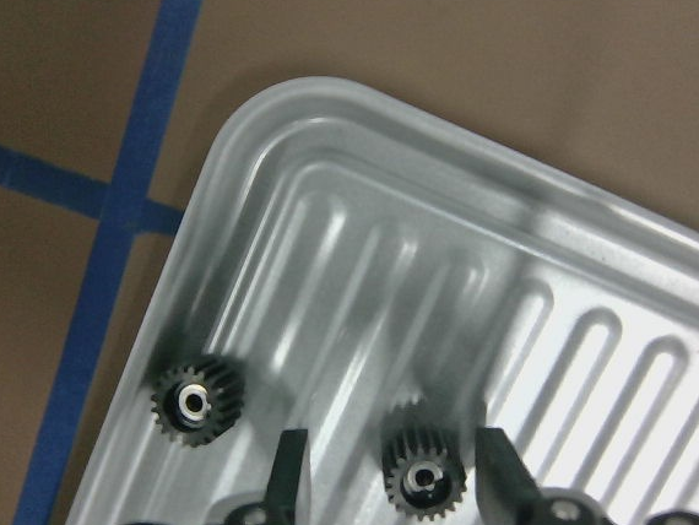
Question: If I'm looking through this camera, how far away is the small black bearing gear seen at column 198, row 396?
a: 27 in
b: 3 in
c: 13 in
d: 6 in
Answer: d

Question: I need the width of the small black bearing gear seen at column 198, row 396.
Answer: 1 in

